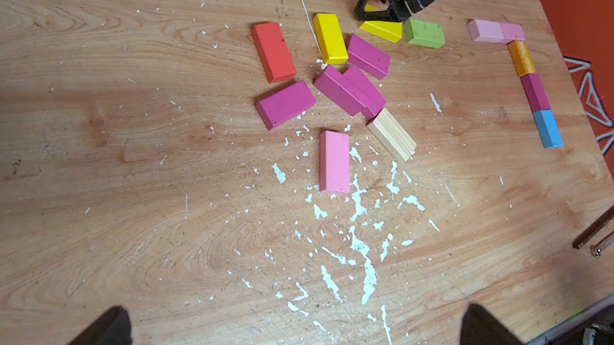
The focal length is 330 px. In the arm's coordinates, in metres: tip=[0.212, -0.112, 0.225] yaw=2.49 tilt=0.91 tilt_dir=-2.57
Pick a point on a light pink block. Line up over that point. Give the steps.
Light pink block: at (334, 142)
Going straight down, the gripper lands at: (193, 289)
Error right in the image ≈ 0.129 m
Error up in the image ≈ 0.134 m
Image right, in the arm's axes = (cos(yaw), sin(yaw)) = (cos(2.49), sin(2.49)) = (-0.795, 0.606)
Image up, in the arm's axes = (-sin(yaw), cos(yaw)) = (-0.606, -0.795)
Move = error right × image right + error up × image up = 0.129 × (-0.795, 0.606) + 0.134 × (-0.606, -0.795) = (-0.184, -0.028) m
New position = tip + move = (0.212, -0.112) + (-0.184, -0.028) = (0.028, -0.140) m
Length of the move = √((-0.184)² + (-0.028)²) = 0.186 m
Lined up to begin with (within 0.02 m)? 0.186 ≥ 0.02, so no
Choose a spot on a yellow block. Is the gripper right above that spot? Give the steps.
Yellow block: at (331, 41)
Going straight down, the gripper lands at: (193, 289)
Error right in the image ≈ 0.129 m
Error up in the image ≈ 0.250 m
Image right, in the arm's axes = (cos(yaw), sin(yaw)) = (cos(2.49), sin(2.49)) = (-0.795, 0.606)
Image up, in the arm's axes = (-sin(yaw), cos(yaw)) = (-0.606, -0.795)
Move = error right × image right + error up × image up = 0.129 × (-0.795, 0.606) + 0.250 × (-0.606, -0.795) = (-0.254, -0.121) m
New position = tip + move = (0.212, -0.112) + (-0.254, -0.121) = (-0.042, -0.233) m
Length of the move = √((-0.254)² + (-0.121)²) = 0.281 m
Lined up (within 0.02 m)? 0.281 ≥ 0.02, so no
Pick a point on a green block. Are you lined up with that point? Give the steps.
Green block: at (422, 33)
Going straight down, the gripper lands at: (193, 289)
Error right in the image ≈ 0.272 m
Error up in the image ≈ 0.301 m
Image right, in the arm's axes = (cos(yaw), sin(yaw)) = (cos(2.49), sin(2.49)) = (-0.795, 0.606)
Image up, in the arm's axes = (-sin(yaw), cos(yaw)) = (-0.606, -0.795)
Move = error right × image right + error up × image up = 0.272 × (-0.795, 0.606) + 0.301 × (-0.606, -0.795) = (-0.399, -0.074) m
New position = tip + move = (0.212, -0.112) + (-0.399, -0.074) = (-0.187, -0.186) m
Length of the move = √((-0.399)² + (-0.074)²) = 0.406 m
Lined up (within 0.02 m)? 0.406 ≥ 0.02, so no
